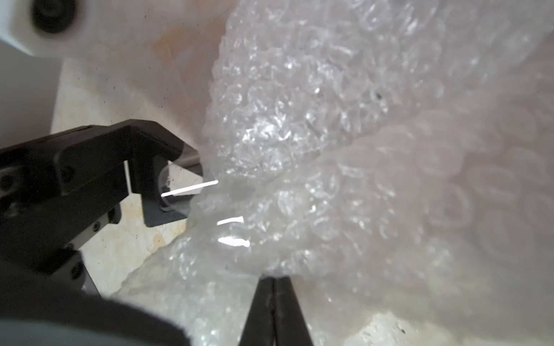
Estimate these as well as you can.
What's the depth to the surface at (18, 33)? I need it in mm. 71 mm
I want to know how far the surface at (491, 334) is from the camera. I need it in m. 0.125 m
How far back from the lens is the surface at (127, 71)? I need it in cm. 26.2 cm
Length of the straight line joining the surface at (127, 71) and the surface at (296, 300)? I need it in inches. 11.5 in
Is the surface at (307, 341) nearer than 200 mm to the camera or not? yes
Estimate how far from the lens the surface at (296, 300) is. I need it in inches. 3.3 in
